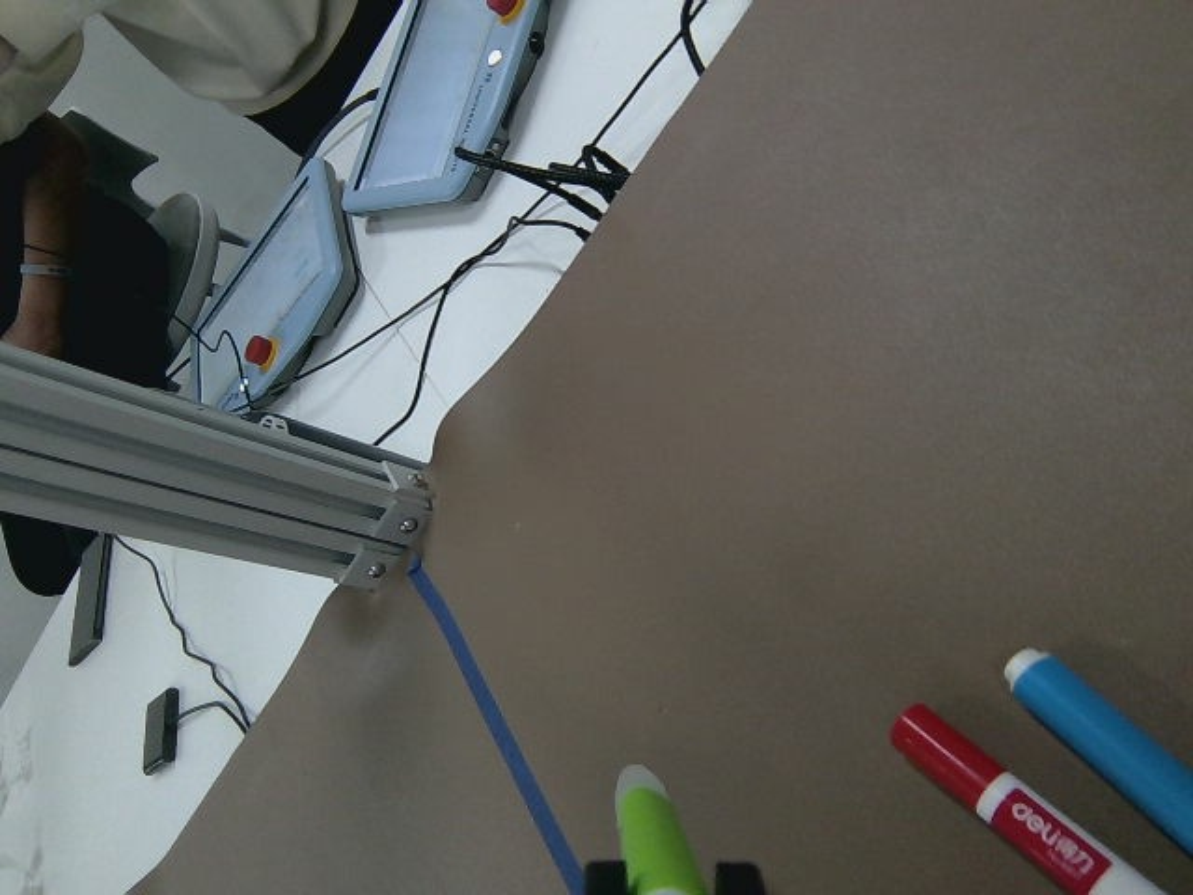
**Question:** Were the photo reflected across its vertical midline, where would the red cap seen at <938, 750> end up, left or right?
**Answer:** left

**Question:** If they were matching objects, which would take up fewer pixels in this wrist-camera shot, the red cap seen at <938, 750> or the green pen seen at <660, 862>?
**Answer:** the red cap

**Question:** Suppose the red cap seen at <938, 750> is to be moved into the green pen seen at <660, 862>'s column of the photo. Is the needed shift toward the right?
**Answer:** no

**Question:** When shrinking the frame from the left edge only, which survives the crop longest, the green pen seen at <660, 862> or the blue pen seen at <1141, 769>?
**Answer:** the blue pen

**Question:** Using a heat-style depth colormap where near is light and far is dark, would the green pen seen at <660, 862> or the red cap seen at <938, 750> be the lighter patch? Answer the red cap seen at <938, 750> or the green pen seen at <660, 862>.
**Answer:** the green pen

